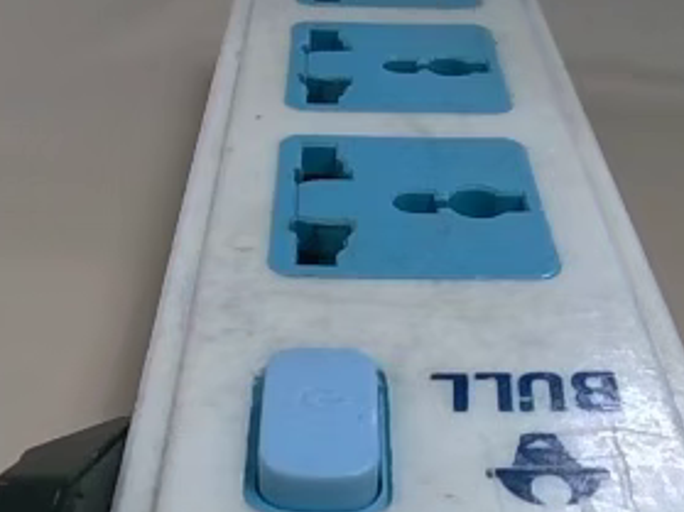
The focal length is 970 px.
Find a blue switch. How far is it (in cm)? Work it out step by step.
Pixel: (319, 432)
Edges: (251, 433), (388, 433)
Apparent span = 388 - 251 = 137 px
Actual span ≈ 1.2 cm
Distance = focal length · actual span / apparent span = 970 · 1.2 / 137 = 8.5 cm
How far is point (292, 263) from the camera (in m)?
0.109
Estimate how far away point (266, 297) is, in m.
0.104
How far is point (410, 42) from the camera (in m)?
0.160
